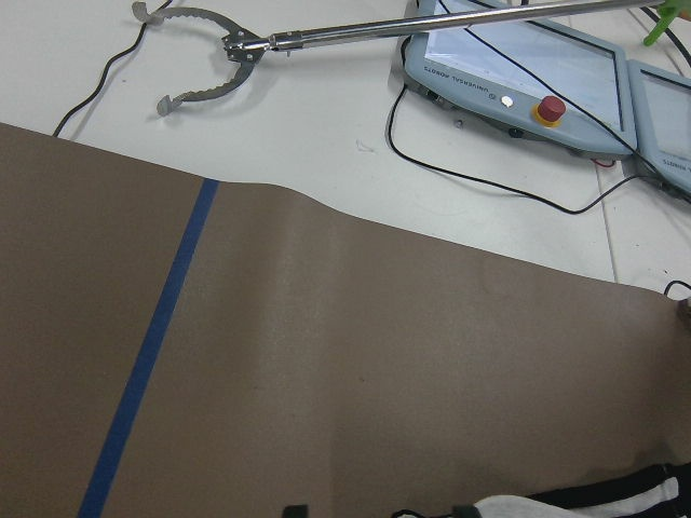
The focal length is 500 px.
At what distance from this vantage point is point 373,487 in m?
0.269

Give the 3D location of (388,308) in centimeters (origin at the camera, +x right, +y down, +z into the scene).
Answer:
(2.7, 3.0, 32.6)

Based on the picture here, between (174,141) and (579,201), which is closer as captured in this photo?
(174,141)

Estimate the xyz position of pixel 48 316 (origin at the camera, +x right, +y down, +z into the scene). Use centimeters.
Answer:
(-16.2, 3.0, 27.2)

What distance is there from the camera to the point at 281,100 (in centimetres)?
55.2

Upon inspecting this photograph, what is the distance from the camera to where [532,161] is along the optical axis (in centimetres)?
59.7

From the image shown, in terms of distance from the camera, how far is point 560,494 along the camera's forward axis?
0.290 metres

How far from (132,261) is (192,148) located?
0.223m

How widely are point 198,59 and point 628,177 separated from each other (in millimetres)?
533

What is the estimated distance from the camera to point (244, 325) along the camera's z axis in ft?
0.974

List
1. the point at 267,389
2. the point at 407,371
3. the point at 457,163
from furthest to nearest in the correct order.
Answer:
the point at 457,163
the point at 407,371
the point at 267,389

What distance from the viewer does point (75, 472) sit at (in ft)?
0.787

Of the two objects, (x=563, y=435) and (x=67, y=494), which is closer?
(x=67, y=494)

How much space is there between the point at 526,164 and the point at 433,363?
36.5 centimetres

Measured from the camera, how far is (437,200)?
53.1 cm

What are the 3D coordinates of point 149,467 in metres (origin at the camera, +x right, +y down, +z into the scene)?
(-0.097, 0.102, 0.248)

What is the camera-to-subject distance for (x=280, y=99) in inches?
21.70

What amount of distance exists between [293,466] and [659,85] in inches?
28.52

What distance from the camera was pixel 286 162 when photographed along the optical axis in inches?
20.07

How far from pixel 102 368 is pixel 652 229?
592 millimetres

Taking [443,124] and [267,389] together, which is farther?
[443,124]

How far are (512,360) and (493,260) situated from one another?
0.250 ft

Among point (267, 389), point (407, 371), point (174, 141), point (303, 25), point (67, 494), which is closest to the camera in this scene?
point (67, 494)
